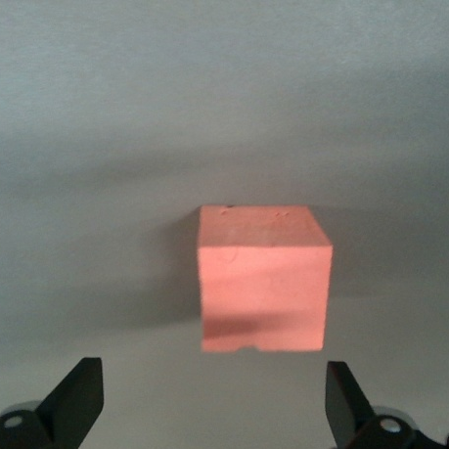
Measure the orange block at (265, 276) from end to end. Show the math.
Real size: about 7.7 cm
Opposite edges: (265, 206), (265, 349)
Apparent size = 349 - 206 = 143 px
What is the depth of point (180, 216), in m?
0.22
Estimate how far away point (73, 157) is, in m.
0.20
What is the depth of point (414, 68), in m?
0.20
